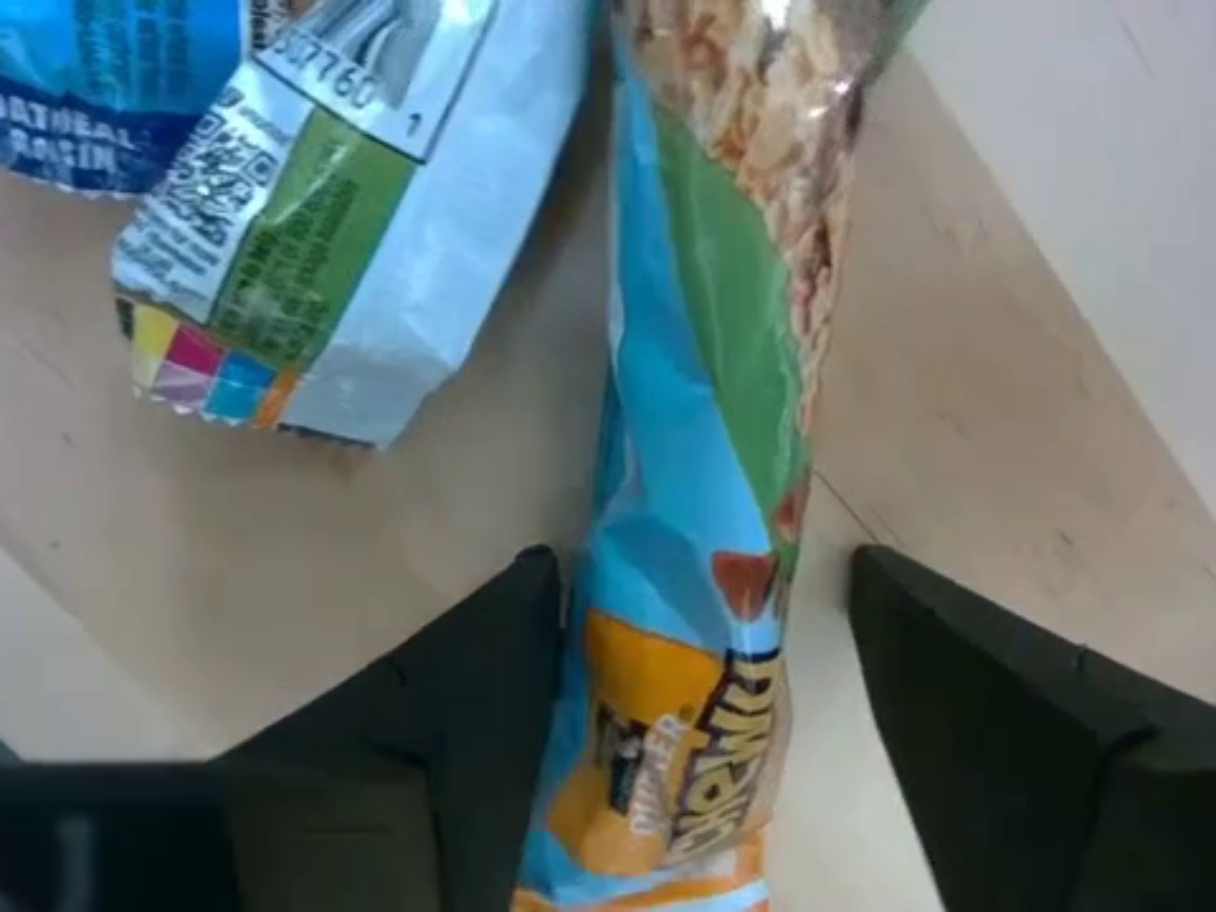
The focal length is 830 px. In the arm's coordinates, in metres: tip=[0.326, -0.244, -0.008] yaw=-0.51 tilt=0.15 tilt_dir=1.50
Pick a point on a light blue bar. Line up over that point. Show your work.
Light blue bar: at (703, 457)
Where the gripper would land: (725, 591)
Offset right in the picture ≈ -0.003 m
Offset up in the picture ≈ 0.024 m
Picture right, in the arm's axes = (cos(yaw), sin(yaw)) = (cos(-0.51), sin(-0.51)) = (0.873, -0.488)
Picture up, in the arm's axes = (-sin(yaw), cos(yaw)) = (0.488, 0.873)
Move = offset right × picture right + offset up × picture up = -0.003 × (0.873, -0.488) + 0.024 × (0.488, 0.873) = (0.009, 0.022) m
Goal = tip + move = (0.326, -0.244) + (0.009, 0.022) = (0.335, -0.222) m
Length of the move = √(0.009² + 0.022²) = 0.024 m
Lined up to begin with (within 0.02 m)? 0.024 ≥ 0.02, so no
